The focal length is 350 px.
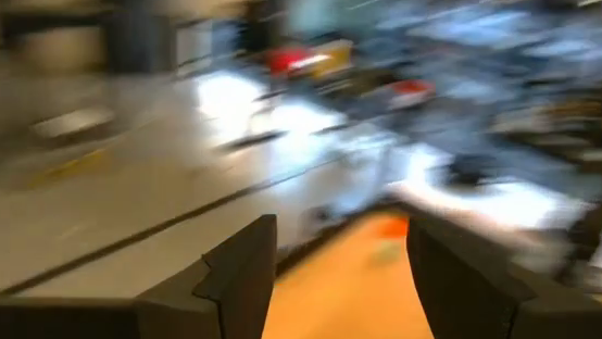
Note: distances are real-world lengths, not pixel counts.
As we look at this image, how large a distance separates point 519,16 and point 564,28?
34.5 centimetres

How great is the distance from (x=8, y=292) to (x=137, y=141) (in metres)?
1.65

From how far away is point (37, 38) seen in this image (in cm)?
300.9

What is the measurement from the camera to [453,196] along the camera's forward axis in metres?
2.85

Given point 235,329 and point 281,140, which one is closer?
point 235,329

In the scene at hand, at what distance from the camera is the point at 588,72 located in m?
2.71

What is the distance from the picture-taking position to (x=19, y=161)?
232.3 cm

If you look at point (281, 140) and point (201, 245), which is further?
point (281, 140)

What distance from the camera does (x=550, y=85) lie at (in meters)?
2.86

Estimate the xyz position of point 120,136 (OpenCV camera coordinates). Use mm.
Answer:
(-1480, -271, 2895)

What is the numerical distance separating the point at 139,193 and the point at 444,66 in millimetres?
2852

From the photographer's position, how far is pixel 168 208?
2103 millimetres

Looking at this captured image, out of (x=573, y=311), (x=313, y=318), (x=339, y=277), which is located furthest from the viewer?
(x=339, y=277)

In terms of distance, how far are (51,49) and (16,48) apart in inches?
9.30

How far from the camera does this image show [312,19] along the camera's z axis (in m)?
4.03

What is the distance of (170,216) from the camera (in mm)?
2024

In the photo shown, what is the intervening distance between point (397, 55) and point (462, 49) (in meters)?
0.63

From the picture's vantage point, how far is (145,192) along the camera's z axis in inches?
87.04

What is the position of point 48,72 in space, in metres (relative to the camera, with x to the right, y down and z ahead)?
(-2.244, -0.863, 3.145)

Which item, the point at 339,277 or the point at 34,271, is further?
the point at 34,271

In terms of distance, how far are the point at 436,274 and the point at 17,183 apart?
264.6 cm

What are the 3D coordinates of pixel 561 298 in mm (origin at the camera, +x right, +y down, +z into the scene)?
(45, 23, 59)

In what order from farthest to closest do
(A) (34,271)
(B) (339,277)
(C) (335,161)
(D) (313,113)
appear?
(D) (313,113) → (C) (335,161) → (A) (34,271) → (B) (339,277)
